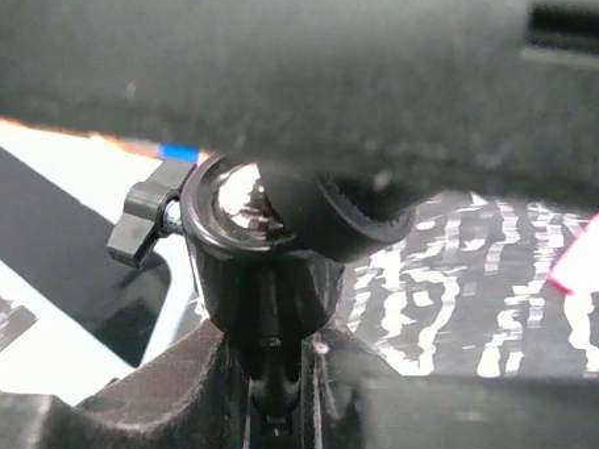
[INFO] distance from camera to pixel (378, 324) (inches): 15
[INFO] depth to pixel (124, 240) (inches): 4
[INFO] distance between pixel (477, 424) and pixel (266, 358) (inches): 3
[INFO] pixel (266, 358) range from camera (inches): 4
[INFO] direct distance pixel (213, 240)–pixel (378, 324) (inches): 12
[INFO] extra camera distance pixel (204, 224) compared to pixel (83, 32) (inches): 2
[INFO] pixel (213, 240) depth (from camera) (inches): 4
